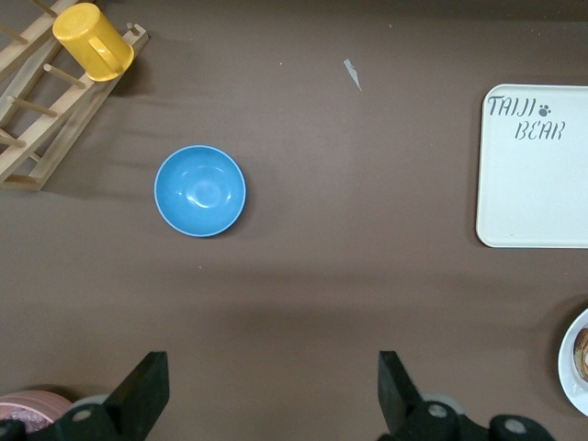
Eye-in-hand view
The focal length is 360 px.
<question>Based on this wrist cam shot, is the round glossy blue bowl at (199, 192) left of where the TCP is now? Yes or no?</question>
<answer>yes</answer>
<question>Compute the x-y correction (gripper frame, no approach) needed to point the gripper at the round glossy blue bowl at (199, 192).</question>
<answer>left by 144 mm, up by 78 mm</answer>
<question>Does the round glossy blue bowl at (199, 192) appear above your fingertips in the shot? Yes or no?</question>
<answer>yes</answer>
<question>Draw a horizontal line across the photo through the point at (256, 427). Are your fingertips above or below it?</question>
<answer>above</answer>
